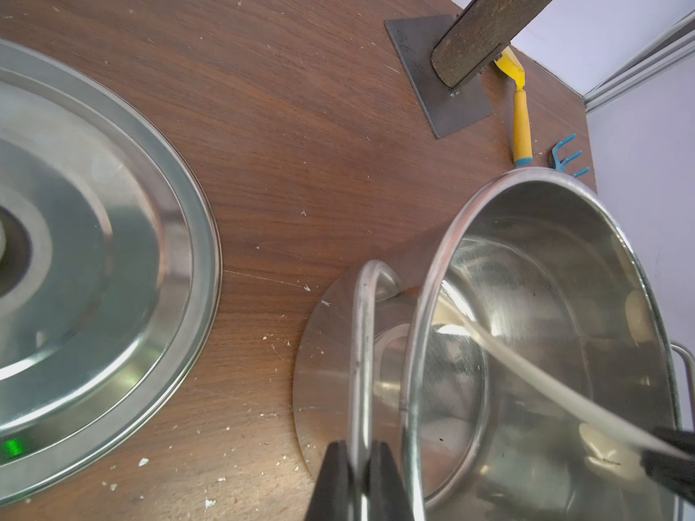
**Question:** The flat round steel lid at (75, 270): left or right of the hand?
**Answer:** left

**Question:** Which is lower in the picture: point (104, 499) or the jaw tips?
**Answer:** point (104, 499)

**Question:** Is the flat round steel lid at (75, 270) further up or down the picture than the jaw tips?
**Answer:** up

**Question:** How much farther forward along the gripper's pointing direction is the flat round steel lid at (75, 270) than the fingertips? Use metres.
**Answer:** 0.107 m

